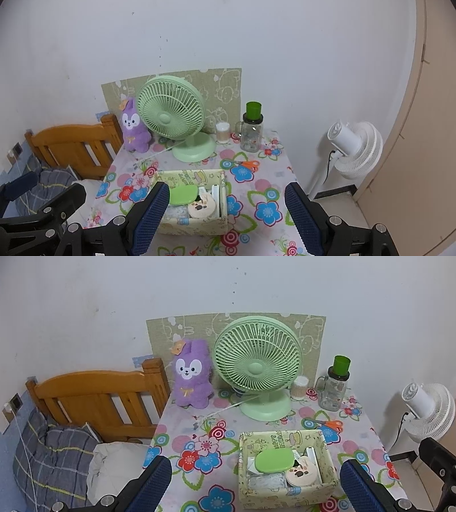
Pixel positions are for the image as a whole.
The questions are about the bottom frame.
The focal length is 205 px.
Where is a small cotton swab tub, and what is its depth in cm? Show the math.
Position in the image: (299, 387)
Edges: (295, 399), (303, 375)
Apparent span = sqrt((303 - 295)^2 + (399 - 375)^2) = 25 px
Real span ≈ 8.8 cm
Depth = focal length * real span / apparent span = 205 * 8.8 / 25 = 72.2 cm
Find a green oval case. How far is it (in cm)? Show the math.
Position in the image: (275, 459)
Edges: (254, 463), (294, 458)
Apparent span = sqrt((294 - 254)^2 + (463 - 458)^2) = 40 px
Real span ≈ 9.3 cm
Depth = focal length * real span / apparent span = 205 * 9.3 / 40 = 47.7 cm
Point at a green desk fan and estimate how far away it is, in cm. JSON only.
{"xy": [257, 366], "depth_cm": 46.5}
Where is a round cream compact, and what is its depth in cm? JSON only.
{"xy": [301, 474], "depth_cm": 42.2}
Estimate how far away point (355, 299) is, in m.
0.57
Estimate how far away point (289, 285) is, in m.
0.55
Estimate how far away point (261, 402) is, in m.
0.67
